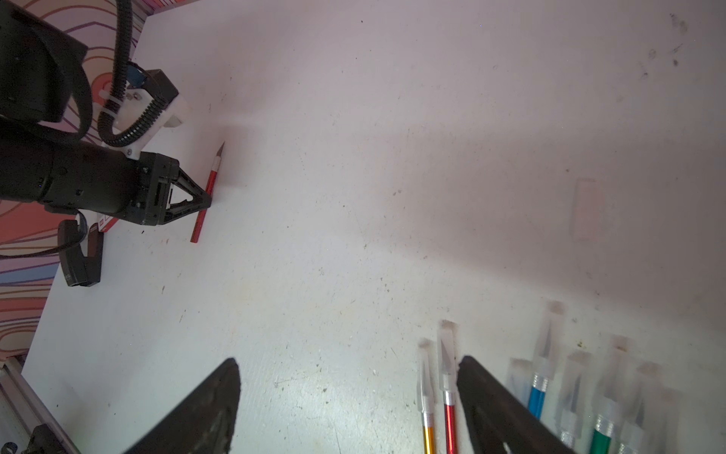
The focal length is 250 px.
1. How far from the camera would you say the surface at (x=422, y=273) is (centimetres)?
22.4 cm
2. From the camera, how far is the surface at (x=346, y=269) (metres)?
0.253 m
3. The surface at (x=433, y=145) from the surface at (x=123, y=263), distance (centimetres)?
48.3 cm
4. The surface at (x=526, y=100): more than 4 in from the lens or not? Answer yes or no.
yes
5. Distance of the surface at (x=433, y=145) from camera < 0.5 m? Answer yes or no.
yes
